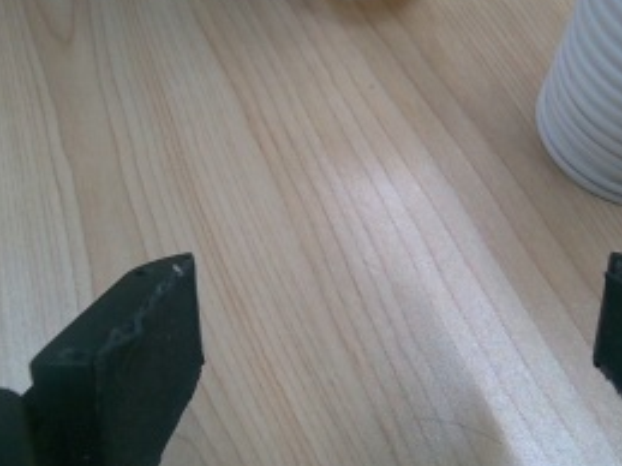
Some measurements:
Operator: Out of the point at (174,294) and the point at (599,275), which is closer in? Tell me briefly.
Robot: The closer one is the point at (174,294).
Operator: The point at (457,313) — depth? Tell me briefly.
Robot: Maybe 6.1 inches.
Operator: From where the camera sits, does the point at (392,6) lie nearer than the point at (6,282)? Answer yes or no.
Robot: no
